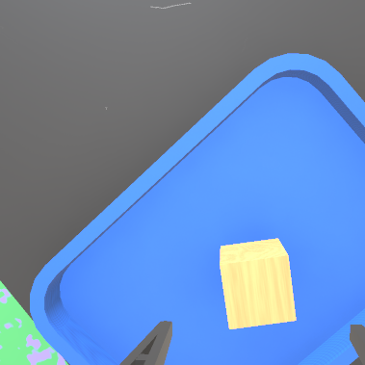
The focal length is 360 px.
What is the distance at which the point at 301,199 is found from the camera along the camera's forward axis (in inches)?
7.00

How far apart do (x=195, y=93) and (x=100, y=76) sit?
0.157 ft

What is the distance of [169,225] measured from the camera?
18.7 centimetres

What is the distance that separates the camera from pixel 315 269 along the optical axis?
0.180 meters

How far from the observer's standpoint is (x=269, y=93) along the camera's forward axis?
0.175 m

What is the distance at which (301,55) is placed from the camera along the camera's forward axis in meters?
0.156

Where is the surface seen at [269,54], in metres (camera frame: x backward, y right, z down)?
(-0.176, 0.043, -0.064)

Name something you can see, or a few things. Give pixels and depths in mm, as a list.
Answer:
- tray (247, 191): 181 mm
- cube (256, 283): 154 mm

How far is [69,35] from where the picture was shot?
0.187 m

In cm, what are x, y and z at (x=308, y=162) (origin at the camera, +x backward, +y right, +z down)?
(-17.6, 6.4, -1.0)

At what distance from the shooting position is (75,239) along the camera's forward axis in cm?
17.6

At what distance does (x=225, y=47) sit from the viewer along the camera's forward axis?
7.02 inches
